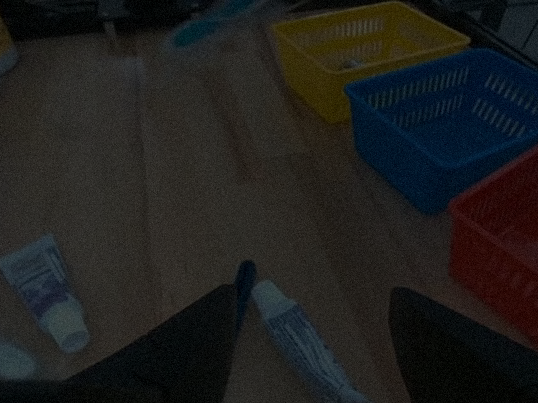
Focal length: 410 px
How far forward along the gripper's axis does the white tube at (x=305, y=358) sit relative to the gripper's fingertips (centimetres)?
~6.9 centimeters.
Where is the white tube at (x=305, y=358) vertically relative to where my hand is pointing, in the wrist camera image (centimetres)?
Down: 7.1 centimeters.
